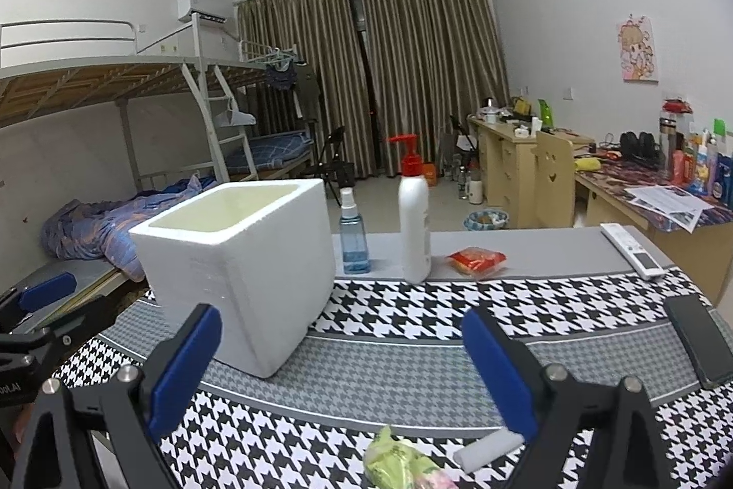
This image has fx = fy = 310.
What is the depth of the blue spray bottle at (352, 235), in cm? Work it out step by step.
True size: about 12.9 cm
Edges: (347, 187), (357, 273)
Size in the image = sqrt((357 - 347)^2 + (273 - 187)^2) = 87 px
Distance from the camera = focal length * true size / size in the image = 310 * 12.9 / 87 = 46.0 cm
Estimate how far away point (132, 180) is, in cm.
226.0
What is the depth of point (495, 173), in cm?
242.4
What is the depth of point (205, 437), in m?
0.215
